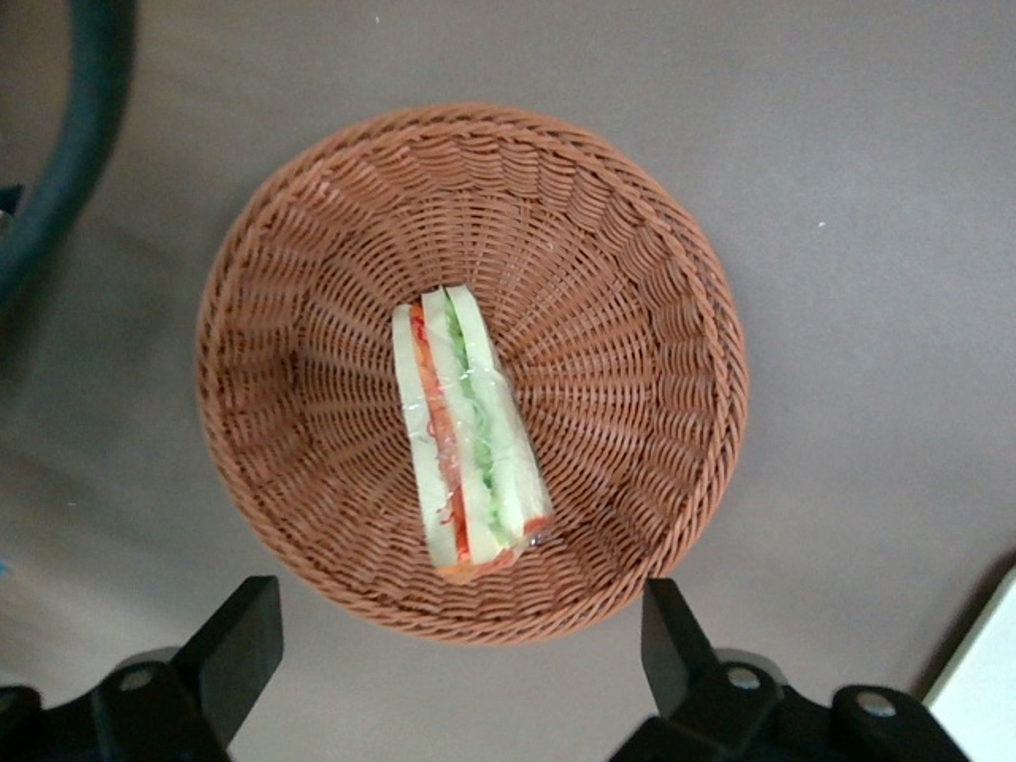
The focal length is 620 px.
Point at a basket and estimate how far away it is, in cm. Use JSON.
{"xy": [635, 270], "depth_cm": 32.9}
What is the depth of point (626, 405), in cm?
35.3
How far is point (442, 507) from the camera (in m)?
0.271
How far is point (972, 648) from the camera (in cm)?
37.8
